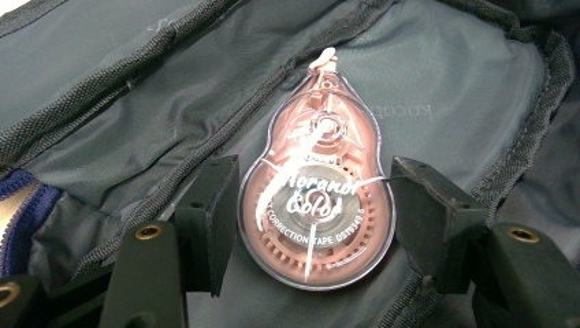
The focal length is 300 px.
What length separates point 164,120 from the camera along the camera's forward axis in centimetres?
11.1

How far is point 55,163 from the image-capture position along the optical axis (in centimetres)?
9.4

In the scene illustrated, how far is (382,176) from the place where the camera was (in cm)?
9.4

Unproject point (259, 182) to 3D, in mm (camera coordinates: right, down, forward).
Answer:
(-9, 6, 93)

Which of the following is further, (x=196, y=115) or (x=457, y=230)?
(x=196, y=115)

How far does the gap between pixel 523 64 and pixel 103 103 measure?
0.552 feet

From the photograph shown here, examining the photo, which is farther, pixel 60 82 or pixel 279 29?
pixel 279 29

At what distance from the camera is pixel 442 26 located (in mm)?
142

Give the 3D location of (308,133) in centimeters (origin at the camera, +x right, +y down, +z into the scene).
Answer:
(0.6, -1.0, 9.7)

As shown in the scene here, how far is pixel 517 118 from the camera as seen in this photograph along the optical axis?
0.115 m

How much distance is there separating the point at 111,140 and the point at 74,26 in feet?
0.188

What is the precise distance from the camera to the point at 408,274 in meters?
0.084

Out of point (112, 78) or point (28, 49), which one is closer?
point (112, 78)

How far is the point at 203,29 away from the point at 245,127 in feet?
0.131

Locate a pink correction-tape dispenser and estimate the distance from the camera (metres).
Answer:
[318,205], 0.087 metres

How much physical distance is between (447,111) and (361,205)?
66 millimetres

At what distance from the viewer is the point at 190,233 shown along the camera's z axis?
69 mm

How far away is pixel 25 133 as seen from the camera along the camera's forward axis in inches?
3.48
